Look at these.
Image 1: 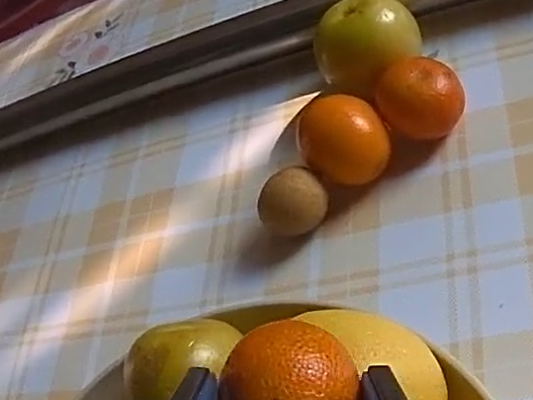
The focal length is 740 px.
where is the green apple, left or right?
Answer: right
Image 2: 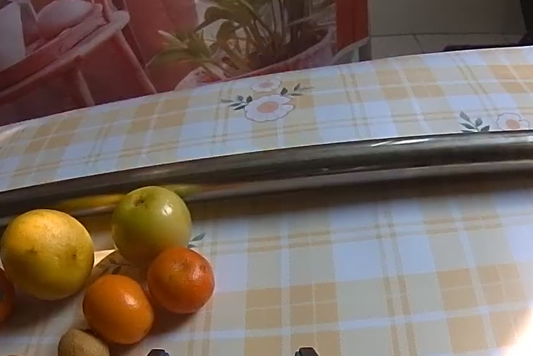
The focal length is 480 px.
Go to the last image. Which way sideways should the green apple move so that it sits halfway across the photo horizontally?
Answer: right
